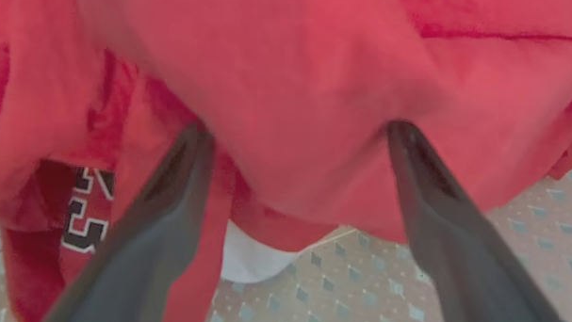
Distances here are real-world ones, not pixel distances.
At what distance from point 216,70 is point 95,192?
92 millimetres

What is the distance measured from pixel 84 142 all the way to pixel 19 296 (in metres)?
0.074

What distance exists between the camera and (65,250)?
0.168 metres

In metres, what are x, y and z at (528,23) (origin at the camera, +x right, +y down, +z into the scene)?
(0.067, -0.038, 0.119)

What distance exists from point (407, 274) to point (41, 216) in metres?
0.139

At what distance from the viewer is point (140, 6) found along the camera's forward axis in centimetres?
8.5

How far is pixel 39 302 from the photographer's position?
0.555 ft

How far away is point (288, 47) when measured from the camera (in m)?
0.087

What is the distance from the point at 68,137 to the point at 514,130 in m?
0.122

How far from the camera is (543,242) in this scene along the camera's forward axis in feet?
0.598

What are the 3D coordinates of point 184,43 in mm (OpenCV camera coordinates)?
(-19, -22, 87)

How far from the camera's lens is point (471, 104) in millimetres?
110

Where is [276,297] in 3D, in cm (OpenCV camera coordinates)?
(-0.3, 5.6, 19.9)

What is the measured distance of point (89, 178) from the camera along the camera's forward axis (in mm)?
161

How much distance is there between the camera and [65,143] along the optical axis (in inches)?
5.08

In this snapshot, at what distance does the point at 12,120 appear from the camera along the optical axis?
12.2 centimetres

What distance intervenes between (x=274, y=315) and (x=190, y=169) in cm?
11.8

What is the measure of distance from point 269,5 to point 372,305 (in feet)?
0.449
